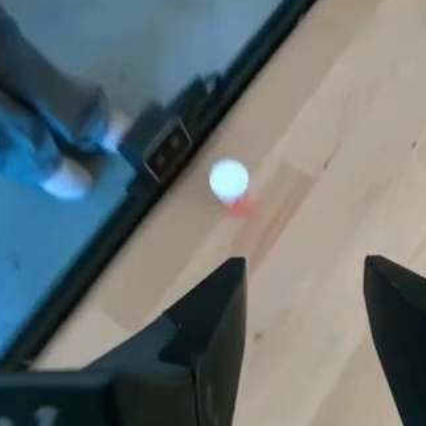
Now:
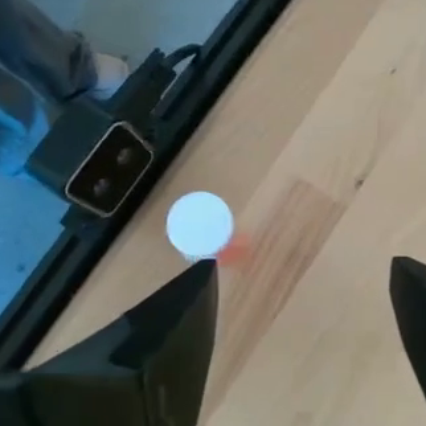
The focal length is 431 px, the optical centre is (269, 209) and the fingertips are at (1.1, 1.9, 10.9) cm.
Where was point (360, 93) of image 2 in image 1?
[330, 105]
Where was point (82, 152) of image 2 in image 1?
[154, 138]
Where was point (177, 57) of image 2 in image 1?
[208, 78]
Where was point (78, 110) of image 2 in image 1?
[153, 108]
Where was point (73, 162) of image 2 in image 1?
[149, 143]
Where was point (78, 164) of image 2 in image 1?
[149, 143]
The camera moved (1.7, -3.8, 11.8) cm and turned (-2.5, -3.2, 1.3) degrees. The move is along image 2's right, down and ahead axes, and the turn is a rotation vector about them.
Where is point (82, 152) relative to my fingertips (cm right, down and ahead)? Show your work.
Same point in image 1: (154, 138)
Lens distortion: small
With the camera's turn undone = (154, 138) rotated by (2.5, 3.2, -1.3) degrees = (177, 122)
Disparity in x = 177 - 82 = 95 px
Pixels from centre = 177 - 269 = -92 px
Depth = (focal length * move right - pixels from centre * move ahead) / disparity = (431 * 1.7 - (-92) * 11.8) / 95 = (732.7 - (-1085.6)) / 95 = 1818.3 / 95 = 19.1 cm
Right of the camera = (x - centre x) * depth / focal length = (82 - 269) * 19.1 / 431 = -8.3 cm
Down from the camera = (y - centre y) * depth / focal length = (152 - 209) * 19.1 / 431 = -2.5 cm
Offset = (right, down, depth) - fingertips = (-8.3, -2.5, 19.1) - (1.1, 1.9, 10.9) = (-9.4, -4.4, 8.2) cm
Would the fingertips close on that exact spot? no
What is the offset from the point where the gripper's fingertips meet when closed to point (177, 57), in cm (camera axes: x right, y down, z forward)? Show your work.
Same point in image 1: (208, 78)
Lens distortion: small
With the camera's turn undone = (208, 78) rotated by (2.5, 3.2, -1.3) degrees = (229, 59)
Disparity in x = 229 - 177 = 52 px
Pixels from centre = 229 - 269 = -40 px
Depth = (focal length * move right - pixels from centre * move ahead) / disparity = (431 * 1.7 - (-40) * 11.8) / 52 = (732.7 - (-472)) / 52 = 1204.7 / 52 = 23.2 cm
Right of the camera = (x - centre x) * depth / focal length = (177 - 269) * 23.2 / 431 = -5.0 cm
Down from the camera = (y - centre y) * depth / focal length = (57 - 209) * 23.2 / 431 = -8.2 cm
Offset = (right, down, depth) - fingertips = (-5.0, -8.2, 23.2) - (1.1, 1.9, 10.9) = (-6.1, -10.1, 12.3) cm
Would the fingertips close on that exact spot? no
